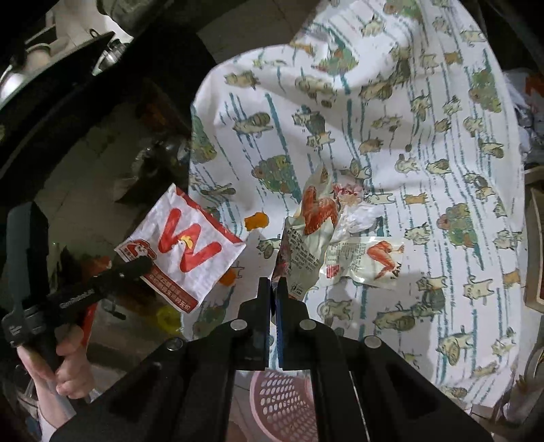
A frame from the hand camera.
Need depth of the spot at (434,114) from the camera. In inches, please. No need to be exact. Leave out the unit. 8
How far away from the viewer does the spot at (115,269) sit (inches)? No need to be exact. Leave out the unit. 6
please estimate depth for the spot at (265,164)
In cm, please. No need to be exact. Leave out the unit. 29
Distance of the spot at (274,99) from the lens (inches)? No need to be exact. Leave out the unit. 9
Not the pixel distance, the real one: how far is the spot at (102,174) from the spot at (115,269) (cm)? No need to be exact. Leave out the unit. 73
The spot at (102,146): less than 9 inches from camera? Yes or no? No
